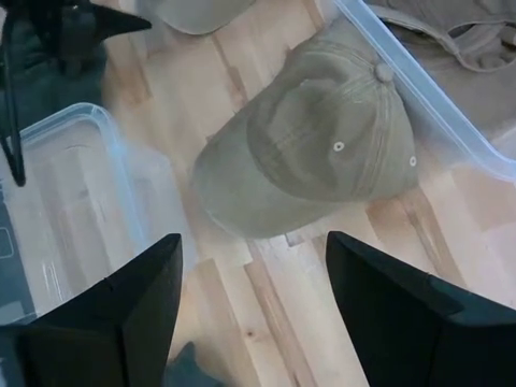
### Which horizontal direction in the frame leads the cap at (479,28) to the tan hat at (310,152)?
left

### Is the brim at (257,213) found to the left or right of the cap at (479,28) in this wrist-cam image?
left

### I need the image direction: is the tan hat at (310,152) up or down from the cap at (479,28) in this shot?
down

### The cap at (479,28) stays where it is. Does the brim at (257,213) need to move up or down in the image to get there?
up

